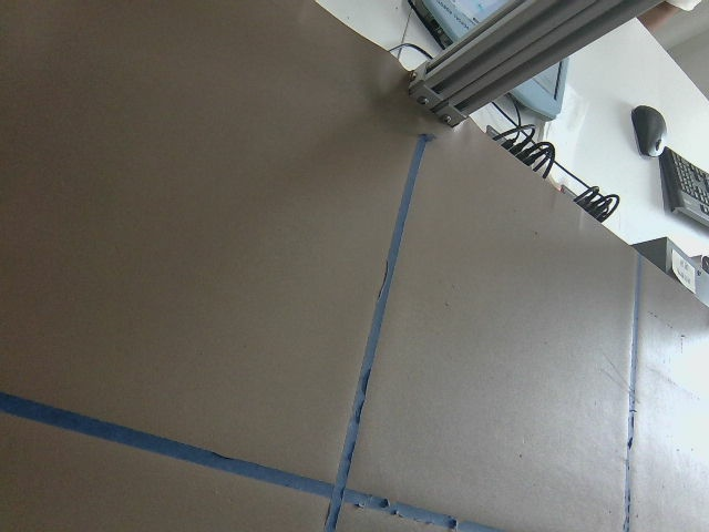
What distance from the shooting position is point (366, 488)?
407mm

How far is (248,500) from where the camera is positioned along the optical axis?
35.4 centimetres

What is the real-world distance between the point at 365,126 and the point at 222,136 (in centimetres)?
14.3

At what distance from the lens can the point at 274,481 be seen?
1.203ft

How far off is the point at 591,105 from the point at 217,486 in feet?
3.05

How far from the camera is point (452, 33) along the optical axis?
2.352 ft

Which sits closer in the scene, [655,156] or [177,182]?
[177,182]

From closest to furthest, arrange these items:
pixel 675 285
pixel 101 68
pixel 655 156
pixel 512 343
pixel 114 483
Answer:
pixel 114 483
pixel 101 68
pixel 512 343
pixel 675 285
pixel 655 156

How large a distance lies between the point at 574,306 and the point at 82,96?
0.54 metres

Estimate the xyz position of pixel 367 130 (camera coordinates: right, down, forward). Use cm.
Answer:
(1.1, -13.0, 48.2)

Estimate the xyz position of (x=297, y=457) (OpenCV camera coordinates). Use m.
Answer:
(-0.042, 0.139, 0.380)

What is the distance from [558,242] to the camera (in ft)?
2.04

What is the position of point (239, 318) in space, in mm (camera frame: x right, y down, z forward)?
(-84, 36, 376)

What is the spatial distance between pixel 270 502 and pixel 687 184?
1100 millimetres

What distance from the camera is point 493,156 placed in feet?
1.91

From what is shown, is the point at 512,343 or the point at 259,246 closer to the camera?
the point at 259,246

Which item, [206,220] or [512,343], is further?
[512,343]

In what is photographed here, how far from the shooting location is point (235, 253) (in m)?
0.38

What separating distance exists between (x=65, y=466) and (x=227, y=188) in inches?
8.27

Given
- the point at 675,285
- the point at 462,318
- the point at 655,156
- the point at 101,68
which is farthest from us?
the point at 655,156

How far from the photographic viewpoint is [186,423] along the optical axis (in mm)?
341

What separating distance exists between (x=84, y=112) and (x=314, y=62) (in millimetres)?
203

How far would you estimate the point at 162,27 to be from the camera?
386mm
